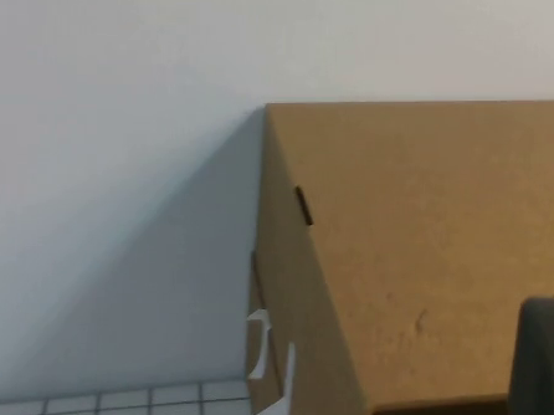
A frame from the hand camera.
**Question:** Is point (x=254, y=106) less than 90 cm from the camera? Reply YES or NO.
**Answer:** YES

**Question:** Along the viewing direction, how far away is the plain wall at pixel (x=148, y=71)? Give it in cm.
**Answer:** 53.9 cm

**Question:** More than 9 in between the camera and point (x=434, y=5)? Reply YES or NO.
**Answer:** YES

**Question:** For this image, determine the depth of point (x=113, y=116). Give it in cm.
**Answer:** 55.5 cm

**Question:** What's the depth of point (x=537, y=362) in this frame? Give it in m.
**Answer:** 0.102 m

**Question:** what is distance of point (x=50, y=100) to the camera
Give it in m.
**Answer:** 0.541 m

